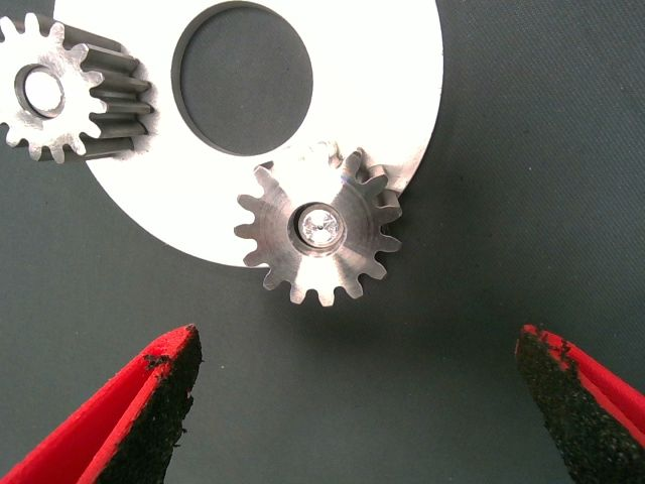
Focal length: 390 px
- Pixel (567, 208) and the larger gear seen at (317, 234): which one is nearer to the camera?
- the larger gear seen at (317, 234)
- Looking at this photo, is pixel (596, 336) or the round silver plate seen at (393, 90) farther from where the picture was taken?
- pixel (596, 336)
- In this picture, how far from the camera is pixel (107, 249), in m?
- 0.162 m
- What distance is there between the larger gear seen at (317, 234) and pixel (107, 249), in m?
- 0.098 m
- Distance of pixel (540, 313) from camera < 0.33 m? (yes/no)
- yes
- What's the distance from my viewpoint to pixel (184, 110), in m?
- 0.144 m
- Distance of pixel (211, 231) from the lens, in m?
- 0.152 m
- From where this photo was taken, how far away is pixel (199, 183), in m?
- 0.146 m
